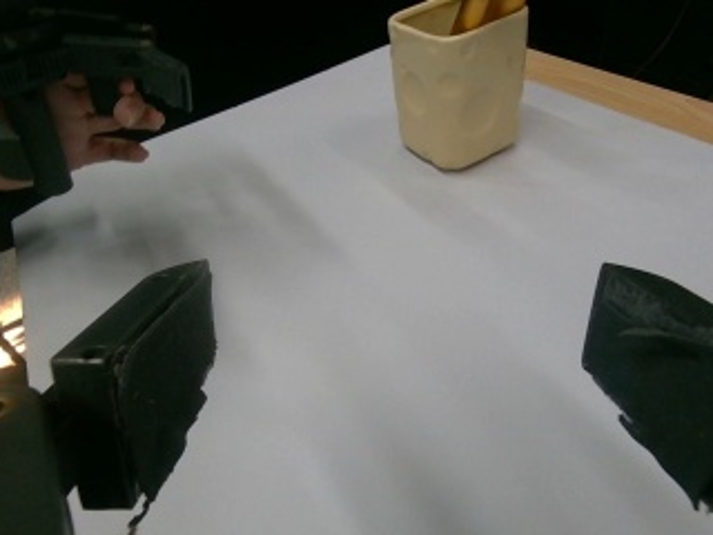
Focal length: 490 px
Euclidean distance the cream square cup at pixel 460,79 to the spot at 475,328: 173 mm
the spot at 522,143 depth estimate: 409 mm
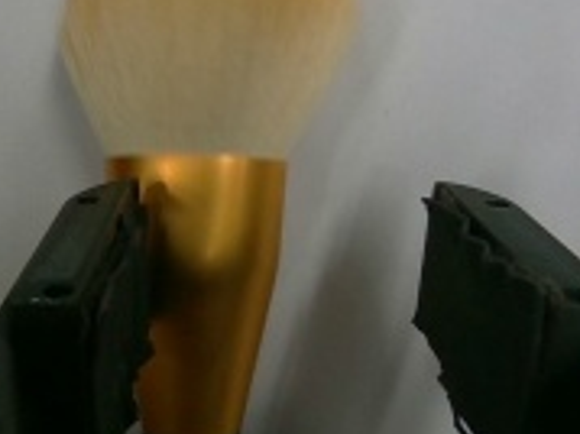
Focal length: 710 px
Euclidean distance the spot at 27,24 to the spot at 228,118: 63 mm
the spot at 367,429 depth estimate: 127 mm
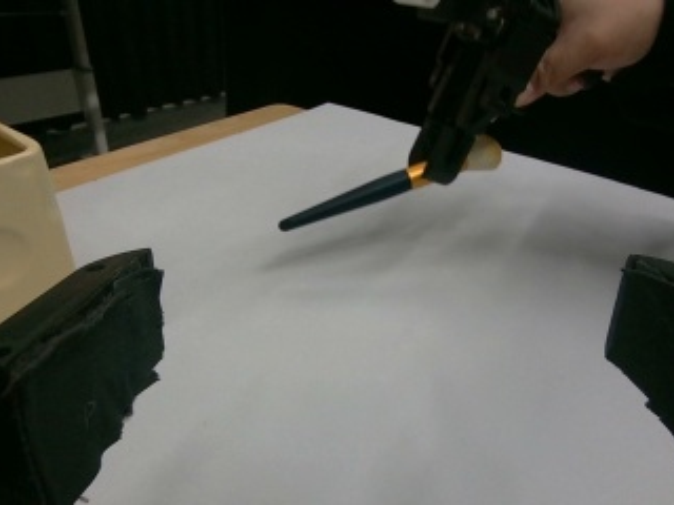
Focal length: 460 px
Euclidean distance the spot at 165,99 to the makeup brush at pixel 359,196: 2512 mm
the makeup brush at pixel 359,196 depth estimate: 327 mm
